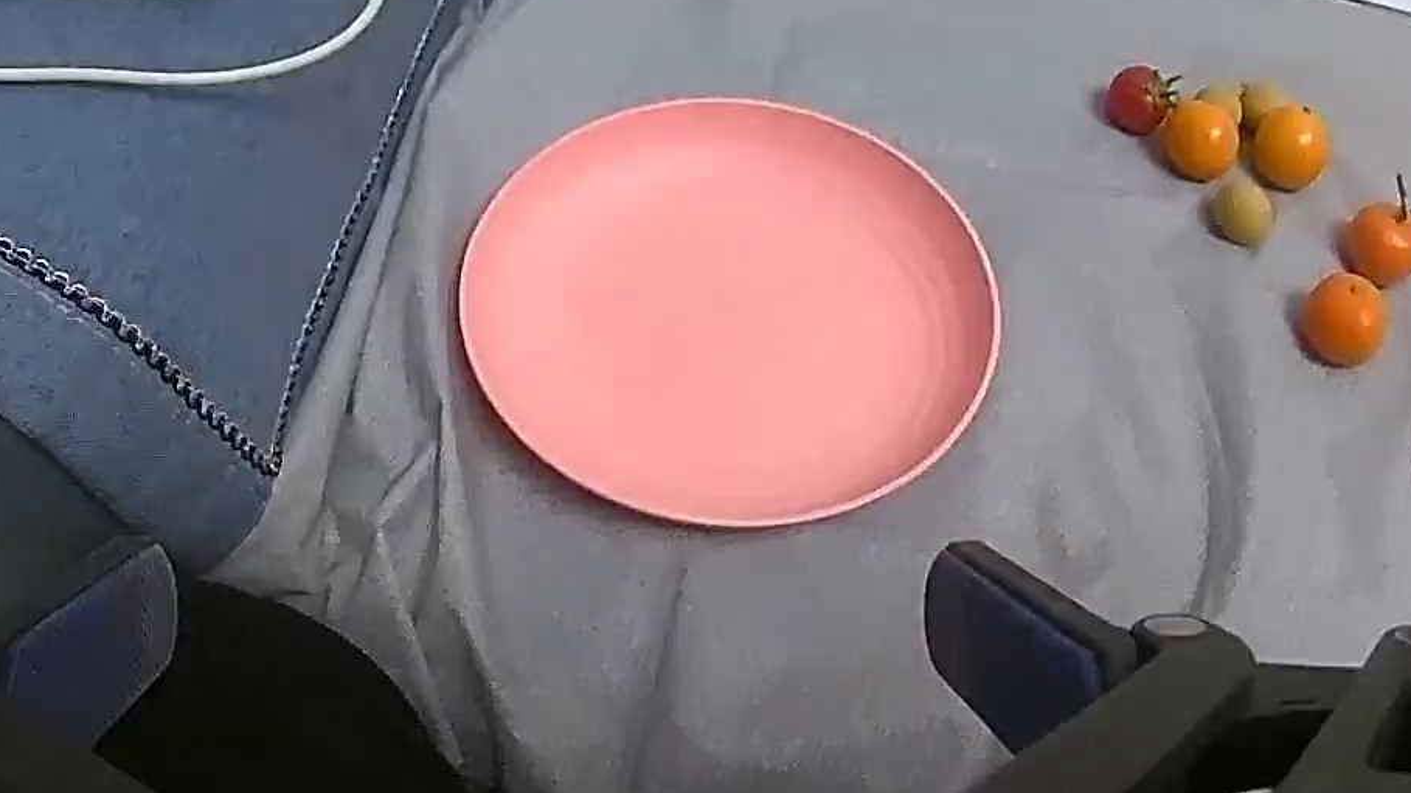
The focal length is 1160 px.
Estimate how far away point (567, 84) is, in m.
0.506
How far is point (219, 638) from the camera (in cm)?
32.5
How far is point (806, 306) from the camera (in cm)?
43.3
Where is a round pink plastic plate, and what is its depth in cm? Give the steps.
Location: (730, 315)
Edges: (460, 313), (998, 313)
Apparent span = 998 − 460 = 538 px
True span ≈ 19.8 cm
Depth = focal length × true span / apparent span = 1160 × 19.8 / 538 = 42.7 cm
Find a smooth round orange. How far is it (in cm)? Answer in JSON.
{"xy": [1343, 322], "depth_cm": 39.2}
